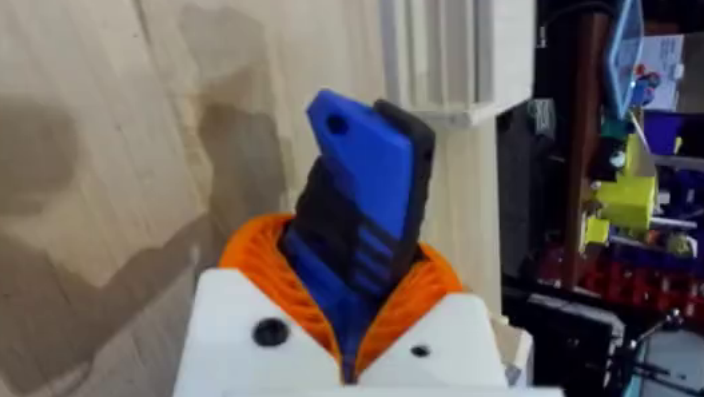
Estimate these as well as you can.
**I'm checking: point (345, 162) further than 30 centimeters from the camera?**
no

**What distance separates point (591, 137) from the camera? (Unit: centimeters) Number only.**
115.8

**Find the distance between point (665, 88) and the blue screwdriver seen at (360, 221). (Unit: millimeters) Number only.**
1512

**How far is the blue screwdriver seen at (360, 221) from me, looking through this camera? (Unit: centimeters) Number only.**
16.8

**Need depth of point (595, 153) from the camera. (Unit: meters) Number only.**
1.198

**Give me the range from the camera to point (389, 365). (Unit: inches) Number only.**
4.6

